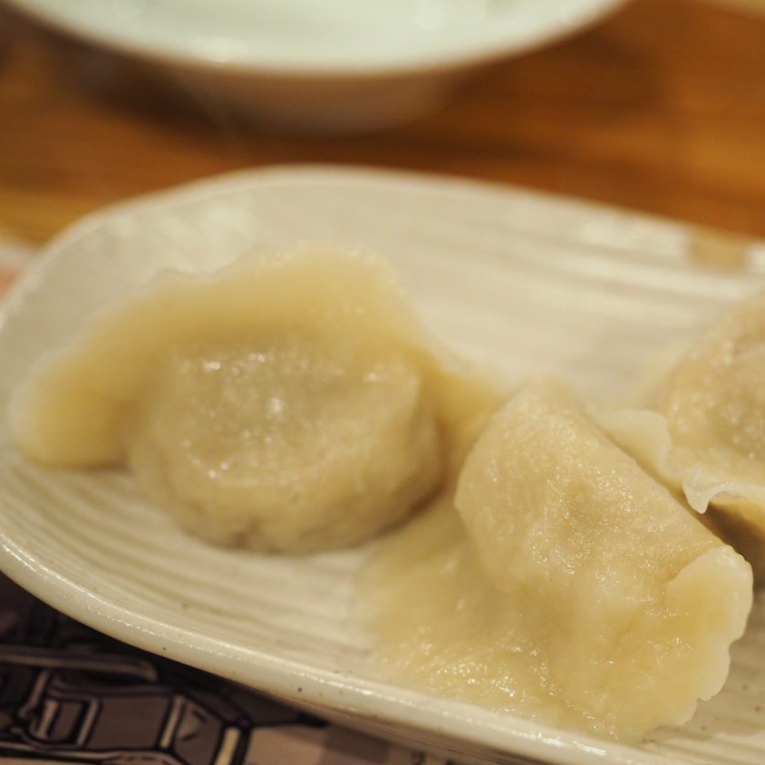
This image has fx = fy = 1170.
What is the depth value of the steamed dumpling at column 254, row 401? About 17.6 cm from the camera.
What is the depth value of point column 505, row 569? About 16.3 cm from the camera.
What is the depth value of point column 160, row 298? About 17.3 cm from the camera.
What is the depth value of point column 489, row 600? About 16.8 cm from the camera.
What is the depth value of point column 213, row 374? About 17.7 cm from the camera.
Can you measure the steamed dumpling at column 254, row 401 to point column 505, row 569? Straight line: 4.7 cm.
